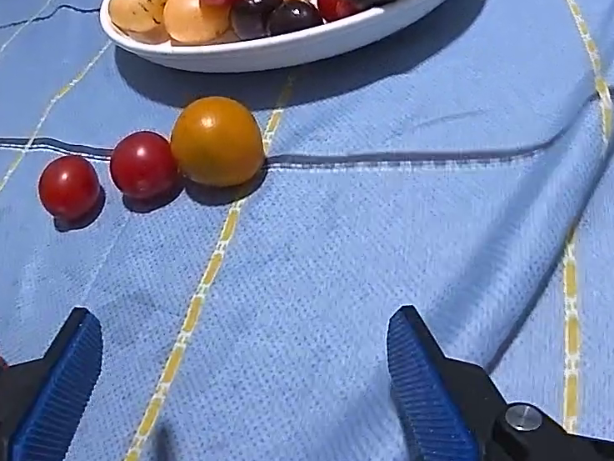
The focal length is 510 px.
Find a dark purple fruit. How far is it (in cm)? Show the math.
Pixel: (296, 16)
Endpoints: (269, 20), (318, 11)
Size in the image = sqrt((318 - 269)^2 + (20 - 11)^2) = 50 px
True size ≈ 2.5 cm
Depth = focal length * true size / size in the image = 510 * 2.5 / 50 = 25.5 cm
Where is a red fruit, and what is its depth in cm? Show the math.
Pixel: (143, 167)
Endpoints: (130, 134), (154, 198)
Size in the image = sqrt((154 - 130)^2 + (198 - 134)^2) = 68 px
True size ≈ 3.0 cm
Depth = focal length * true size / size in the image = 510 * 3.0 / 68 = 22.5 cm
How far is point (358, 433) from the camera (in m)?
0.125
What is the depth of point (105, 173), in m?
0.255
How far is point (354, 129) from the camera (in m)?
0.223
